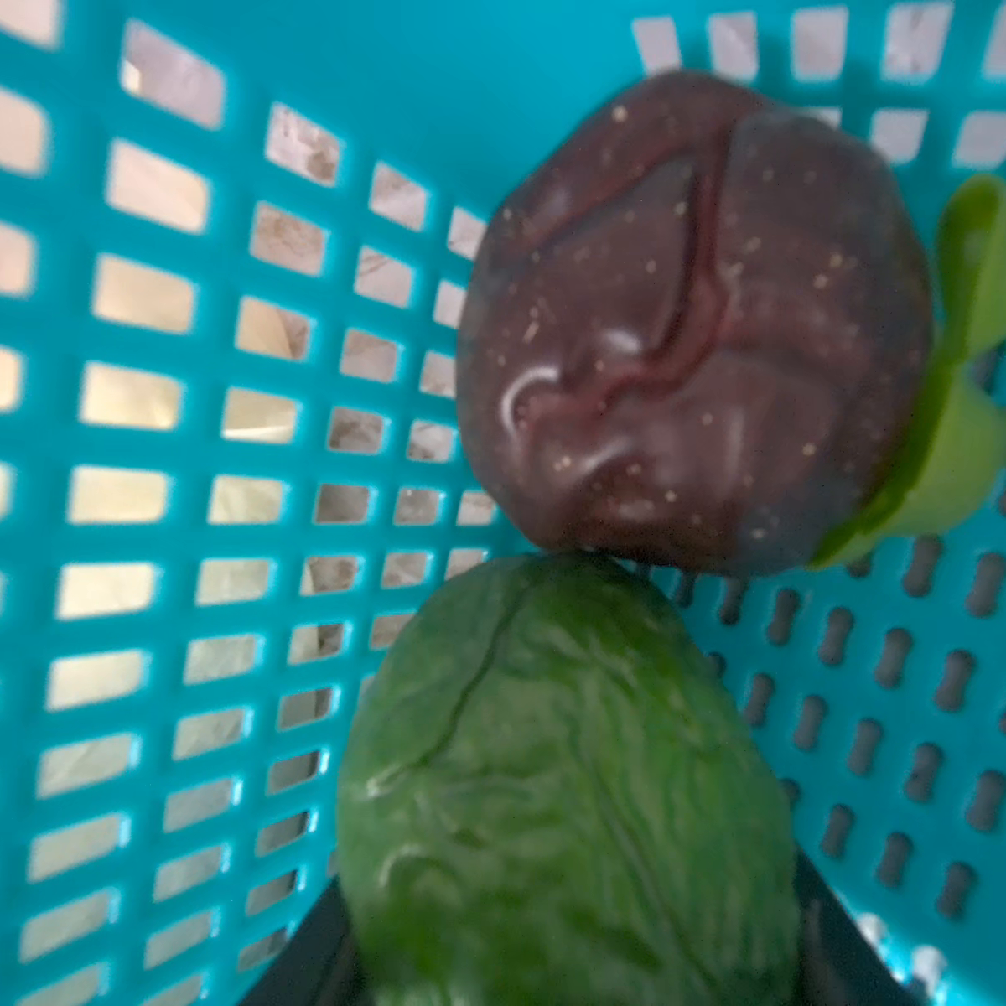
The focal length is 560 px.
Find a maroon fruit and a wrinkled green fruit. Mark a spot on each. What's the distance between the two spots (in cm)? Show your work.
Maroon fruit: pixel (697, 323), depth ≈ 6.2 cm
Wrinkled green fruit: pixel (501, 710), depth ≈ 6.4 cm
Gap across the image ≈ 4.6 cm
Depth gap = 6.4 - 6.2 = 0.2 cm
Total distance = sqrt(gap across the image^2 + depth gap^2) = sqrt(4.6^2 + 0.2^2) = 4.6 cm
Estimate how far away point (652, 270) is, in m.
0.063
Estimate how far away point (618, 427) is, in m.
0.066
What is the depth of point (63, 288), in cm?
6.0
